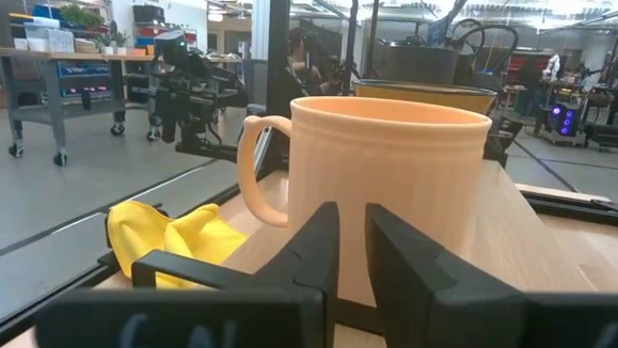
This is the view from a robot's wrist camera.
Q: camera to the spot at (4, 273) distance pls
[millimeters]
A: Around 1516 millimeters
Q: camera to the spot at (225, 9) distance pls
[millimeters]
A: Around 4302 millimeters
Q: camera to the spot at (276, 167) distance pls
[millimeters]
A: Around 842 millimeters
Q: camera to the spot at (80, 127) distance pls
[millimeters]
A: Around 4118 millimeters
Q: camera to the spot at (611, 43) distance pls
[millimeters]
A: Around 3316 millimeters
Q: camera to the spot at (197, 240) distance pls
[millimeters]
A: Around 465 millimeters
